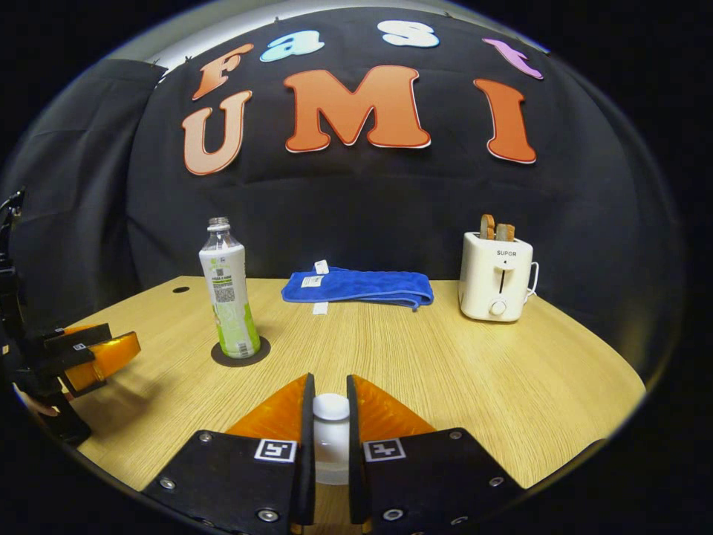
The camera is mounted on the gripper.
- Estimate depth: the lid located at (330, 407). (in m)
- Around 0.107 m
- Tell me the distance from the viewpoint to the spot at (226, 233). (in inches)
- Around 11.3 in
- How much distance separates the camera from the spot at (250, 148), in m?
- Around 0.609 m
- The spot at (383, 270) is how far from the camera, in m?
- Around 0.726 m
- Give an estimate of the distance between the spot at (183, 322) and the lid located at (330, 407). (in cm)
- Around 48.2 cm
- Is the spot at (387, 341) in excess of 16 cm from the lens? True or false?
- True
